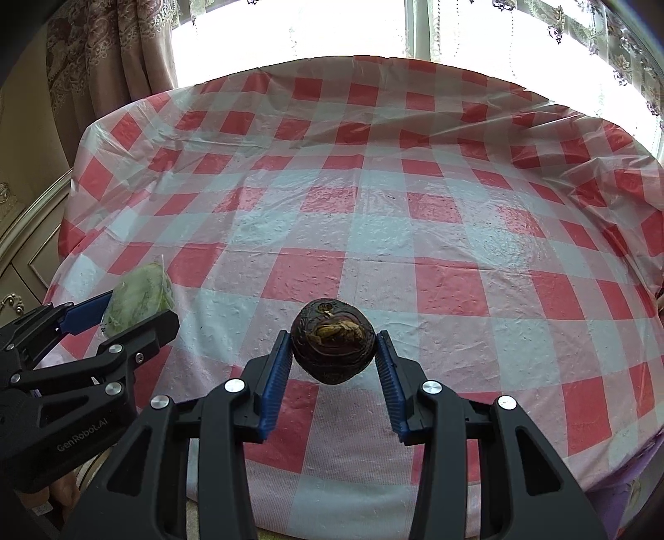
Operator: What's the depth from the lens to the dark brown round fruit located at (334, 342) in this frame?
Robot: Relative to the camera, the dark brown round fruit located at (334, 342) sits at a depth of 10.6 cm.
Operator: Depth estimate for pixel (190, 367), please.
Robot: Pixel (190, 367) is at a depth of 14.5 cm.
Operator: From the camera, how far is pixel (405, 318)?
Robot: The camera depth at pixel (405, 318) is 16.4 cm.
